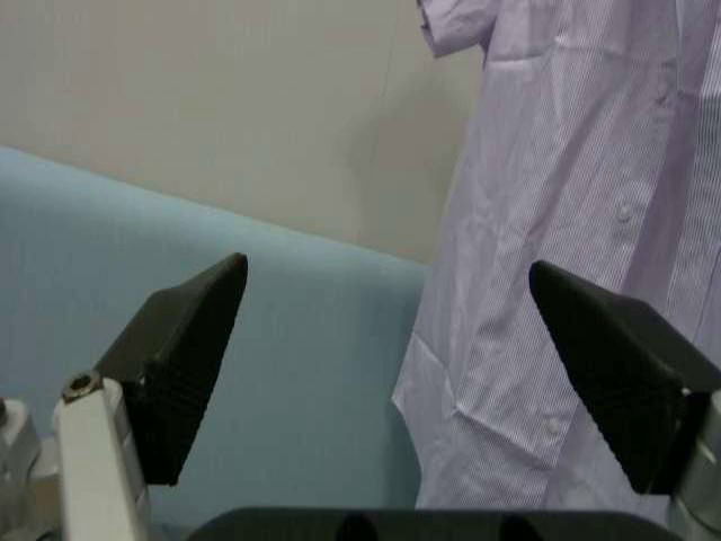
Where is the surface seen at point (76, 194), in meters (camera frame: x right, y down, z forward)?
(-0.426, -0.089, 0.547)

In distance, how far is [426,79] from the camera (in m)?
0.649

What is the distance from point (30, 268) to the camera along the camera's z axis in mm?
536

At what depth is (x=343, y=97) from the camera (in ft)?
2.085

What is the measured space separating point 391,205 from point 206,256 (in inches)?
13.04

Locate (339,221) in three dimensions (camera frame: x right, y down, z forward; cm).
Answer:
(-3.3, -7.1, 67.8)

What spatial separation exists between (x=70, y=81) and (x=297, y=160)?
34.7cm

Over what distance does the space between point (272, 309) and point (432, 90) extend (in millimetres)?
404

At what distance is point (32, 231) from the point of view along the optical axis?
53.0 cm

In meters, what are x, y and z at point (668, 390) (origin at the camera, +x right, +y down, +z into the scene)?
(0.067, 0.019, 0.078)

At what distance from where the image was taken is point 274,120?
0.620 meters

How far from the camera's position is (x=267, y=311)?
60.9 centimetres

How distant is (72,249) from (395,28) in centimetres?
57.7

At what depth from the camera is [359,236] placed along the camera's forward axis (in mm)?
691

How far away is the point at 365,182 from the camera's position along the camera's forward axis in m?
0.672

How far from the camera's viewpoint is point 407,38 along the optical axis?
0.630 meters

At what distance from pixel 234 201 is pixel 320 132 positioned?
0.567ft
